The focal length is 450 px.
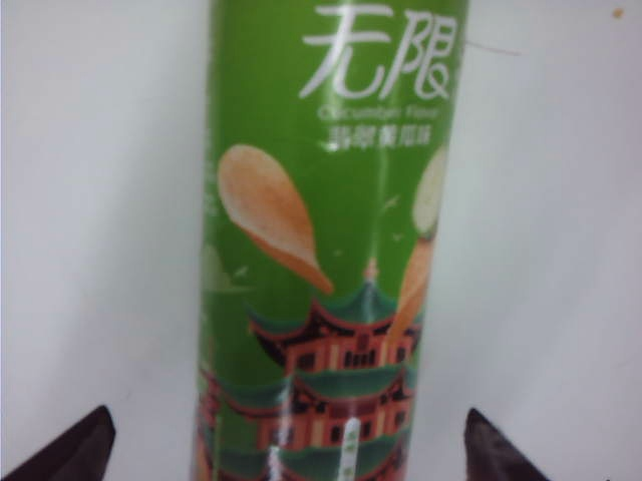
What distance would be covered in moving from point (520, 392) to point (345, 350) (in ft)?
0.343

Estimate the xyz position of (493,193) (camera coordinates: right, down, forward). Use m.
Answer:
(0.058, -0.017, 0.161)

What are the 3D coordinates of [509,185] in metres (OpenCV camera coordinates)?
(0.063, -0.020, 0.160)

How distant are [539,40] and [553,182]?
0.157ft

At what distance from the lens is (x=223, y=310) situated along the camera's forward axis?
0.107 metres

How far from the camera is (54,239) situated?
0.547 ft

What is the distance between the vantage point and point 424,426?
0.176m

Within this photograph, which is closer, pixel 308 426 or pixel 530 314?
pixel 308 426

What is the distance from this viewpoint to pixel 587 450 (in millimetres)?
176

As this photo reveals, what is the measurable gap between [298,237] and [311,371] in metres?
0.030

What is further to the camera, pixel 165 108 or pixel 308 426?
pixel 165 108

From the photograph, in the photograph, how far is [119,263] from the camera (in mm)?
168

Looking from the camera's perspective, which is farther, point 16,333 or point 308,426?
point 16,333

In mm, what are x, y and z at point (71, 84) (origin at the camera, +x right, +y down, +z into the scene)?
(-89, -54, 158)

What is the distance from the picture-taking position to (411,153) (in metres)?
0.097

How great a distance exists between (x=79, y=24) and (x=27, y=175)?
56mm

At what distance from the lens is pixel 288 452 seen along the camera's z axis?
0.105 meters

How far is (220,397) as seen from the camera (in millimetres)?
111

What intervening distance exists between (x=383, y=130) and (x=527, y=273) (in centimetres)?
9.9

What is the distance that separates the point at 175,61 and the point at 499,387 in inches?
6.52

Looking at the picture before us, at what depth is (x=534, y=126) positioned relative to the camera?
157 millimetres
